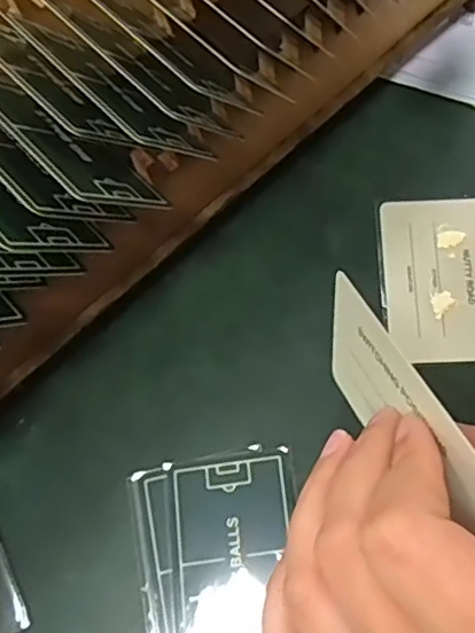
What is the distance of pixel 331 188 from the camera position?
0.335 meters

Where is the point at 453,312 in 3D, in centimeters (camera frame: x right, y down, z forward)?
(10.4, -0.2, 30.3)

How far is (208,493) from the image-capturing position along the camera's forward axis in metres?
0.291

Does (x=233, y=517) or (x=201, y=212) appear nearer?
(x=233, y=517)

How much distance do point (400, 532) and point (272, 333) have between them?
182 millimetres

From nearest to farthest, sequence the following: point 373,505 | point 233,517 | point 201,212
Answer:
1. point 373,505
2. point 233,517
3. point 201,212

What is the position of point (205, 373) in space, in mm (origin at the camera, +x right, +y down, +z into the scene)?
(-14, 27, 314)

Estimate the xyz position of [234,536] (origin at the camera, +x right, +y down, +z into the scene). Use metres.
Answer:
(-0.001, 0.094, 0.282)

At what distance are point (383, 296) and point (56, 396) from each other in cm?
16.3

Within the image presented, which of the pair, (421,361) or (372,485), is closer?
(372,485)

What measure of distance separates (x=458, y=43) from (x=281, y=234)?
151 millimetres

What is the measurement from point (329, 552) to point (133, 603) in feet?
0.520

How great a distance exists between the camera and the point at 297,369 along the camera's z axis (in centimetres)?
31.0

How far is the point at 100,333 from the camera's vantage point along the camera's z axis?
32.3 cm

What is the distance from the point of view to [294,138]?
0.324m

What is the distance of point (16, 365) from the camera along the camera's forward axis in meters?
0.301

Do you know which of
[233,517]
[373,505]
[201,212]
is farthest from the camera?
[201,212]

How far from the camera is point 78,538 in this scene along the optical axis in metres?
0.299

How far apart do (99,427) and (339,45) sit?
205 millimetres

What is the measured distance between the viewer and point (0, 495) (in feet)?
1.006

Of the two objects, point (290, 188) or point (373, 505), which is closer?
point (373, 505)

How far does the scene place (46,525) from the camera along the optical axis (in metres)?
0.302

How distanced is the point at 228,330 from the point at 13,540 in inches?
5.21
